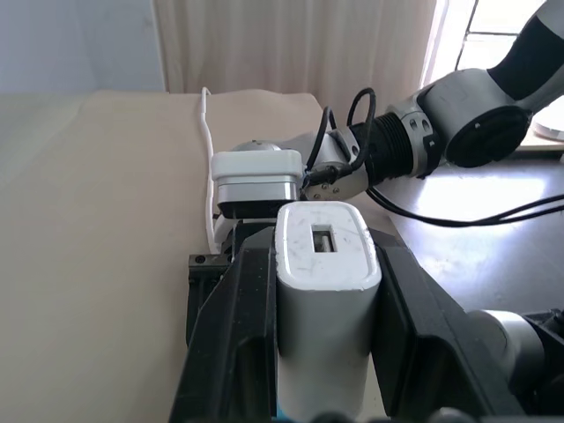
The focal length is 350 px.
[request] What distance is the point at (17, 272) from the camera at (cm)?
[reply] 27.9
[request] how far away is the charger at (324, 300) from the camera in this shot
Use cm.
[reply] 7.0
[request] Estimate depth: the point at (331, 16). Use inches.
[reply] 56.7
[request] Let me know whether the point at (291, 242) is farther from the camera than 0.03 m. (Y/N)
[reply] Y
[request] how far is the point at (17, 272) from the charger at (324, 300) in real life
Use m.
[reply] 0.308
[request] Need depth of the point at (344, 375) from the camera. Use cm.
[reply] 8.1
